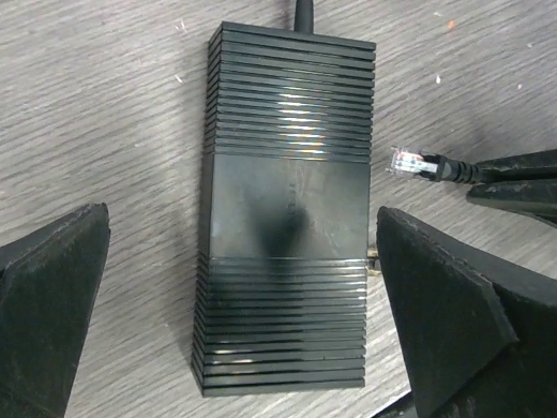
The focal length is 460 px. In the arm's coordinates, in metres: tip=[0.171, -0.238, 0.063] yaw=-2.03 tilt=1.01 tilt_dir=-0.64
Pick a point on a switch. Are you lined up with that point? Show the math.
Switch: pixel (286, 214)
Spot straight below the gripper: (225, 218)
Error right in the picture ≈ 0.024 m
Error up in the picture ≈ 0.001 m
Picture right, in the arm's axes = (cos(yaw), sin(yaw)) = (cos(-2.03), sin(-2.03)) = (-0.443, -0.896)
Picture up, in the arm's axes = (-sin(yaw), cos(yaw)) = (0.896, -0.443)
Move = error right × picture right + error up × picture up = 0.024 × (-0.443, -0.896) + 0.001 × (0.896, -0.443) = (-0.010, -0.022) m
Target = tip + move = (0.171, -0.238) + (-0.010, -0.022) = (0.161, -0.260) m
Distance to move = √((-0.010)² + (-0.022)²) = 0.024 m
Lined up (within 0.02 m)? 0.024 ≥ 0.02, so no
